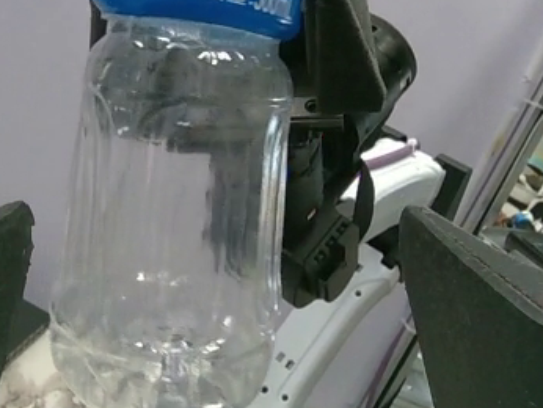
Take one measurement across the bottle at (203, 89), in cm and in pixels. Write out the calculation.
True size ≈ 4.8 cm
Opposite edges: (87, 76), (291, 99)
Size in the image = sqrt((291 - 87)^2 + (99 - 76)^2) = 205 px
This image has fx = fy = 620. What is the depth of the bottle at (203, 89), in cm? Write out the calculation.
Depth = focal length * true size / size in the image = 620 * 4.8 / 205 = 14.5 cm
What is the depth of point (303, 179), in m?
0.276
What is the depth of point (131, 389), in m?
0.131
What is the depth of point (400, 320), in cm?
81.9
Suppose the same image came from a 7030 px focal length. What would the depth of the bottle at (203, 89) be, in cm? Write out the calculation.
Depth = focal length * true size / size in the image = 7030 * 4.8 / 205 = 164.6 cm
